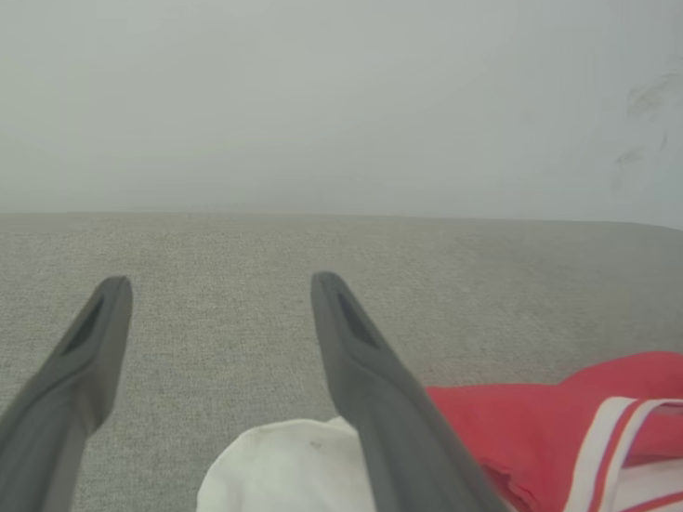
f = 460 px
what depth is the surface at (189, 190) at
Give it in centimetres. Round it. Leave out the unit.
57
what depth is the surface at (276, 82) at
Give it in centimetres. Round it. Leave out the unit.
53
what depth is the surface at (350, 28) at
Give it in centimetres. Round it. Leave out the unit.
53
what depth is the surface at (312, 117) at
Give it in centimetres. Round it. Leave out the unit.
57
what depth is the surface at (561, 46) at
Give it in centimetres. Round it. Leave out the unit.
64
